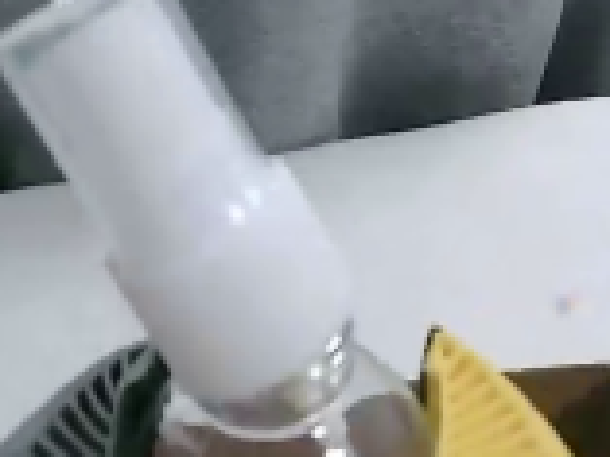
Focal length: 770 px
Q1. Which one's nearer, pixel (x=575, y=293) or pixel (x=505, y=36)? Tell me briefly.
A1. From the camera's viewpoint, the closer of pixel (x=575, y=293) and pixel (x=505, y=36) is pixel (x=575, y=293).

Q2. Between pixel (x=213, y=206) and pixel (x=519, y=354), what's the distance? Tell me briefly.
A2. Measured point to point, pixel (x=213, y=206) and pixel (x=519, y=354) are 27.9 cm apart.

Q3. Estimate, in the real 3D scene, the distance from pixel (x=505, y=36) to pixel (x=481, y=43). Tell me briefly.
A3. The estimated distance from pixel (x=481, y=43) to pixel (x=505, y=36) is 1.4 cm.

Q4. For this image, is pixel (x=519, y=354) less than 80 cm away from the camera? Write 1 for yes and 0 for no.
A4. 1

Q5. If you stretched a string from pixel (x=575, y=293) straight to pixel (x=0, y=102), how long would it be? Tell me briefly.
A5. The vector from pixel (x=575, y=293) to pixel (x=0, y=102) has a length of 29.8 cm.

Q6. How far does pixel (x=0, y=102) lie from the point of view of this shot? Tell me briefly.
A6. The distance from the camera to pixel (x=0, y=102) is 38.2 cm.

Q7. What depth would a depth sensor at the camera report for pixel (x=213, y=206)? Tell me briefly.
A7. From the viewpoint of this photo, pixel (x=213, y=206) is 9.5 cm away.

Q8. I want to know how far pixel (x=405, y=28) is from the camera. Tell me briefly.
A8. Pixel (x=405, y=28) appears at a camera distance of 42.6 cm.

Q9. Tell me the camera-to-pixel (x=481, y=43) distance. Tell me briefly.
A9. The estimated depth of pixel (x=481, y=43) from the camera is 44.4 cm.

